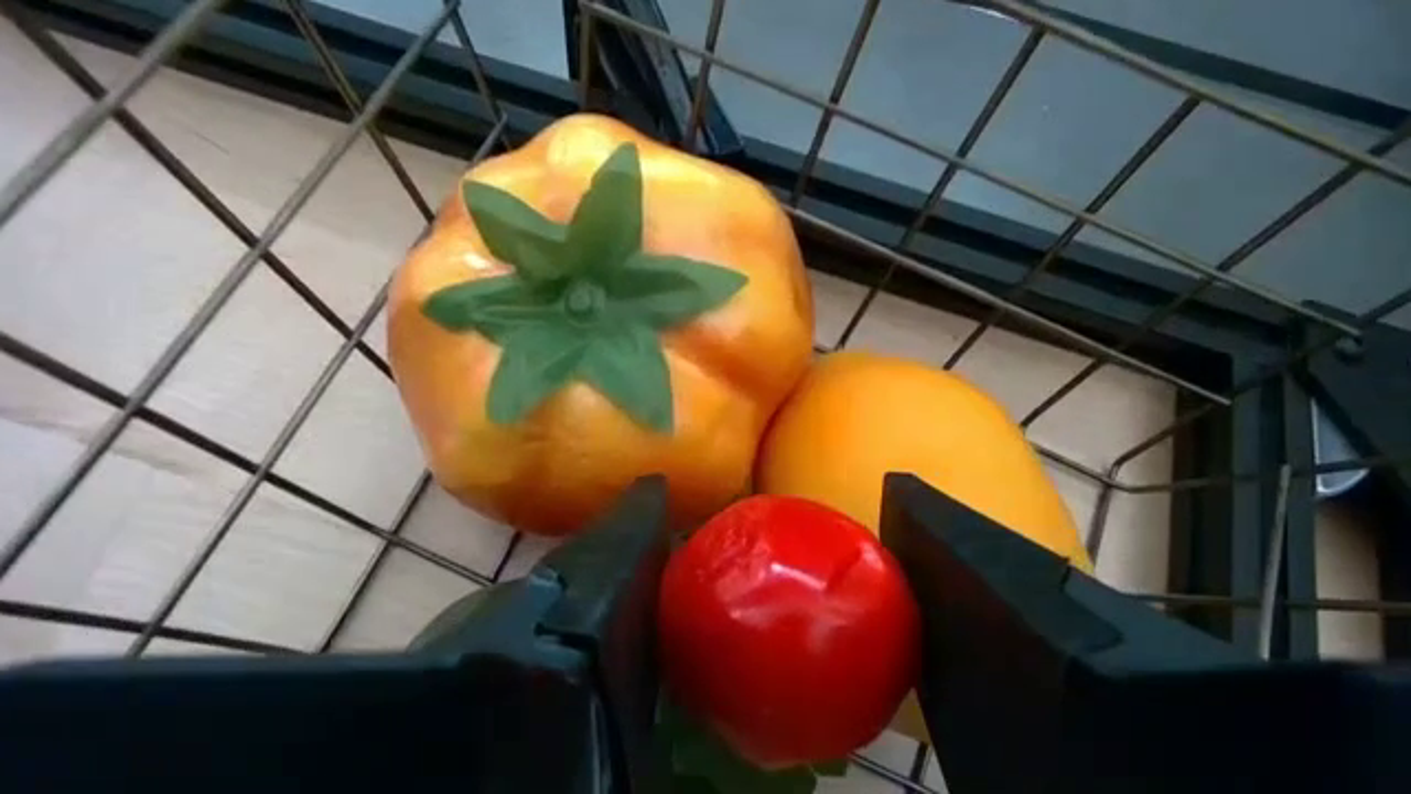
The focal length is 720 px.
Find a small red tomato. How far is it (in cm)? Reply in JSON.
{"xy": [785, 609], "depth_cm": 8.3}
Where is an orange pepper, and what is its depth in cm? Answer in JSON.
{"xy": [536, 453], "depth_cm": 11.8}
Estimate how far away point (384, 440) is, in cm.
17.0
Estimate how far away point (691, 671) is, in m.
0.086
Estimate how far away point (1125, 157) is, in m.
0.224
